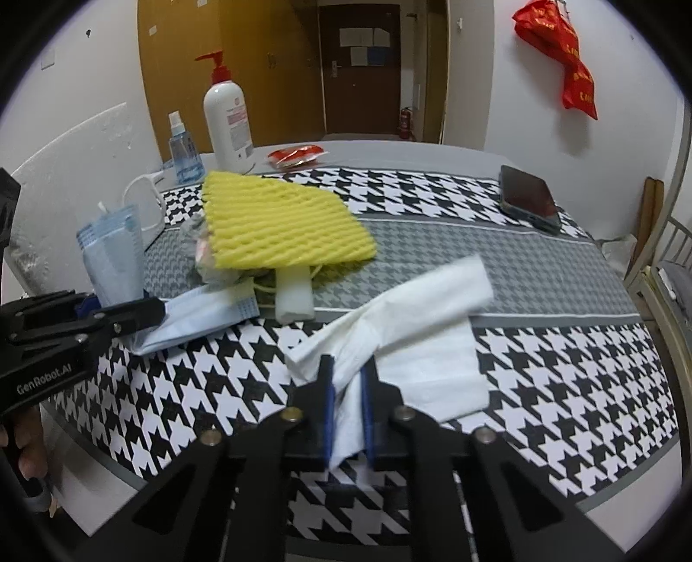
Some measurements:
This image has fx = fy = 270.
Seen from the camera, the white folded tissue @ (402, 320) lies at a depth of 13.1 cm.
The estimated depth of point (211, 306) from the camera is 14.4 cm.
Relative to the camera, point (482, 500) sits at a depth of 4.6 cm.
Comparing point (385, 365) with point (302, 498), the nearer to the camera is point (302, 498).
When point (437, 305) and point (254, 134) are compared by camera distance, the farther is point (254, 134).
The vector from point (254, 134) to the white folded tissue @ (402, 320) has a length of 173.2 cm.
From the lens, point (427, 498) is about 4.5 cm away.
